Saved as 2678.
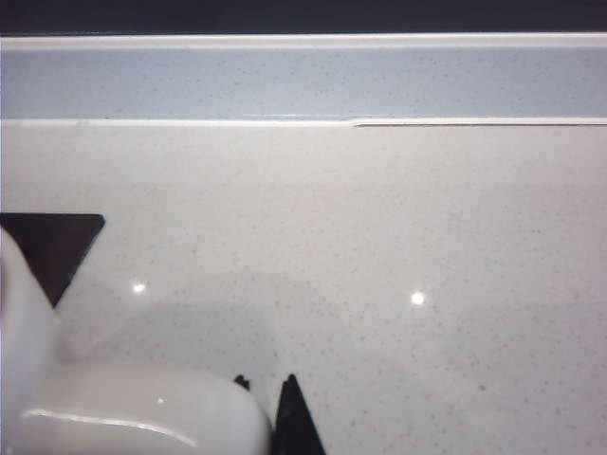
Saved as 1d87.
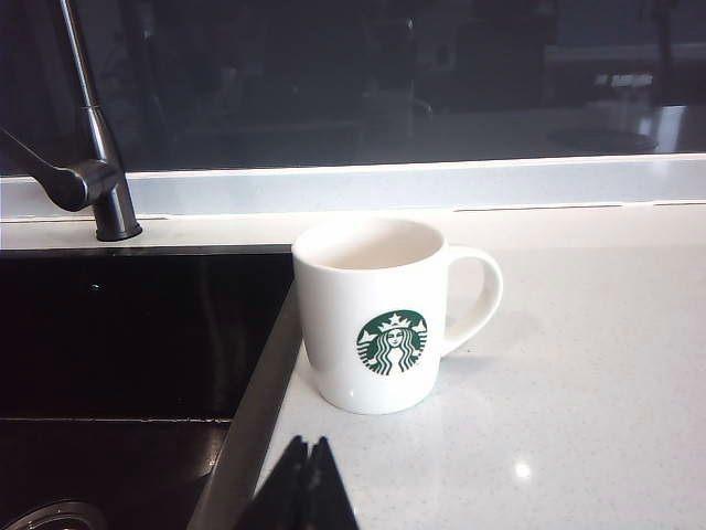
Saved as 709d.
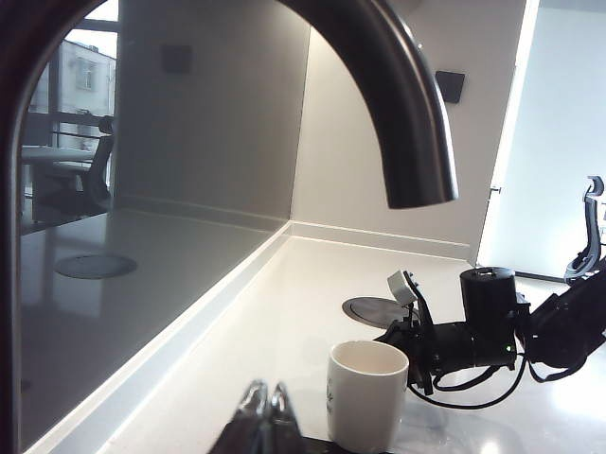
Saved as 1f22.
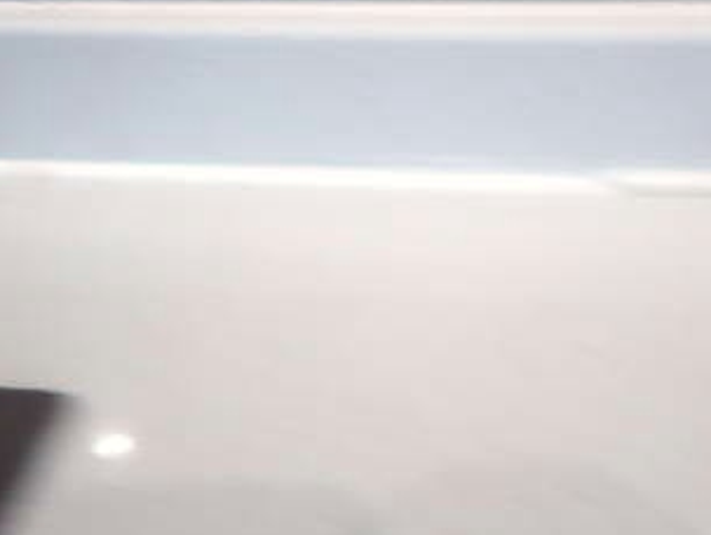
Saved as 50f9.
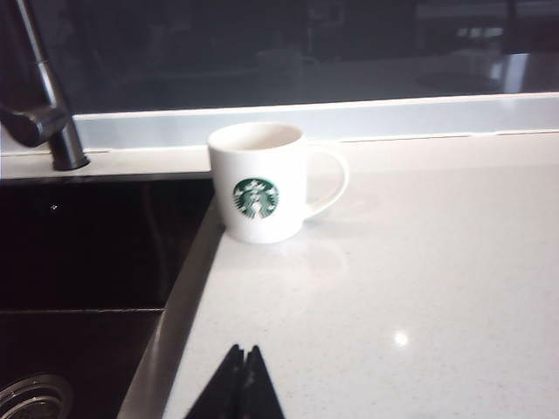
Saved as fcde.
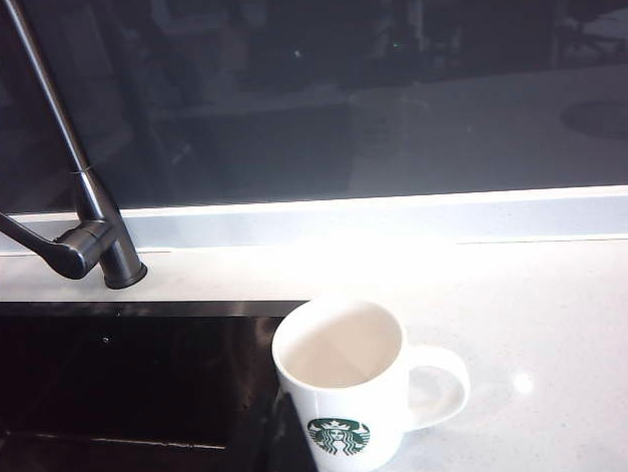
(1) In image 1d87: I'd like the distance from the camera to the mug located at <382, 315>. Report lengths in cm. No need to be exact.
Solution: About 25 cm.
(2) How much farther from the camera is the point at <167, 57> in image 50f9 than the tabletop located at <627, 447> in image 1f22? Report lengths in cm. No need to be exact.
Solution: 32 cm.
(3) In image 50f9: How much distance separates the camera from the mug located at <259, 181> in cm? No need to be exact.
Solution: About 32 cm.
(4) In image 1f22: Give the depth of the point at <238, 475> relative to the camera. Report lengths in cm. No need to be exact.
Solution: About 25 cm.
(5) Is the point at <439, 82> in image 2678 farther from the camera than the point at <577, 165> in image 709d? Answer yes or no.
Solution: No.
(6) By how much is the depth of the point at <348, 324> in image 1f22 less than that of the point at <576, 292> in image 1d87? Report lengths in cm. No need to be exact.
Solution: 10 cm.
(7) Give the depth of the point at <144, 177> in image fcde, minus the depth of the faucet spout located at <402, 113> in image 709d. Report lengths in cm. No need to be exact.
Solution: 42 cm.
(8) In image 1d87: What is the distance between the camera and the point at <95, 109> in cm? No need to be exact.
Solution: About 53 cm.
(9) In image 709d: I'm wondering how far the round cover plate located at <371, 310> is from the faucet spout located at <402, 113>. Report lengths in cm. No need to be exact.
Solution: About 74 cm.
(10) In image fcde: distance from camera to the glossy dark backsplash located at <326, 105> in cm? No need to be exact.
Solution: About 48 cm.
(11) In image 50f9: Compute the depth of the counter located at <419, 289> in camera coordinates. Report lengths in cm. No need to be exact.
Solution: About 28 cm.
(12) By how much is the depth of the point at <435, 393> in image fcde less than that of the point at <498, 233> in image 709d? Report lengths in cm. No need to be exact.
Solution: 325 cm.
